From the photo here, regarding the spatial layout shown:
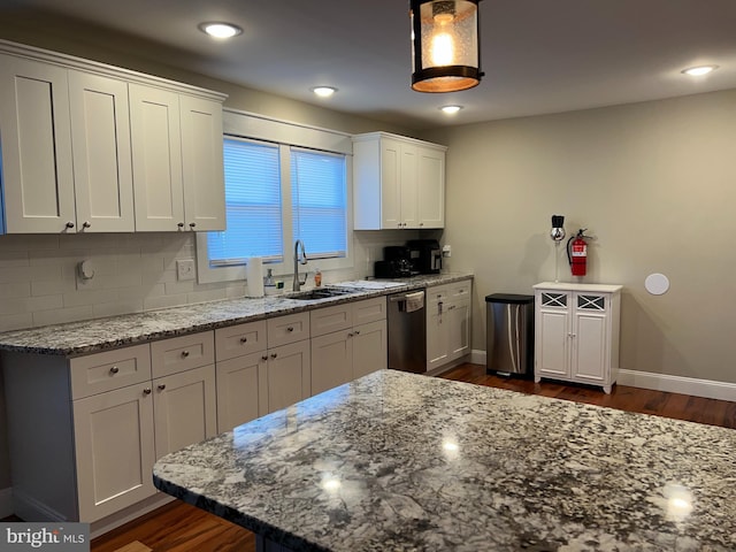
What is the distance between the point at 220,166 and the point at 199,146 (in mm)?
185

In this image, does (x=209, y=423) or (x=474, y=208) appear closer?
(x=209, y=423)

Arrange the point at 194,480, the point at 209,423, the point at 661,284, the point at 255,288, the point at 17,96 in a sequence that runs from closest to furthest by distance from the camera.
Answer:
the point at 194,480
the point at 17,96
the point at 209,423
the point at 255,288
the point at 661,284

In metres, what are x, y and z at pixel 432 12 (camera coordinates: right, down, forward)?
(0.14, -0.59, 1.18)

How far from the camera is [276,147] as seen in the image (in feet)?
13.4

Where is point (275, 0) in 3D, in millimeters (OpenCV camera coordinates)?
(-411, -1221, 2369)

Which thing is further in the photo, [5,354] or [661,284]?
[661,284]

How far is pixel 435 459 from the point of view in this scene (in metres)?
1.19

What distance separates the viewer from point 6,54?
2312 millimetres

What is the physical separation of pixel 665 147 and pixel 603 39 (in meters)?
1.94

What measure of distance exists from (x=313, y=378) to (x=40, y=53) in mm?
2338

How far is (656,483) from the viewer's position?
1061 mm

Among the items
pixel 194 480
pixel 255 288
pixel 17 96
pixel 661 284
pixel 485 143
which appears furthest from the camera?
pixel 485 143

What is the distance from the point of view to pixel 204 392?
2.88 m

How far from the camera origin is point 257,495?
1.04 meters

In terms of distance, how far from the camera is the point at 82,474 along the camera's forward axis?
236 cm

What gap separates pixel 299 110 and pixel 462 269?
241cm

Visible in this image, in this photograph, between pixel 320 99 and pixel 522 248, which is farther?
pixel 522 248

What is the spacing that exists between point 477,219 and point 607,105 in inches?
61.5

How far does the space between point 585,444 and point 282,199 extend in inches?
130

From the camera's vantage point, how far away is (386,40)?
9.50 ft

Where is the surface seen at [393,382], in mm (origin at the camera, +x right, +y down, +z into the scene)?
(87, 360, 1807)

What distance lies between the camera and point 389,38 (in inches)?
112
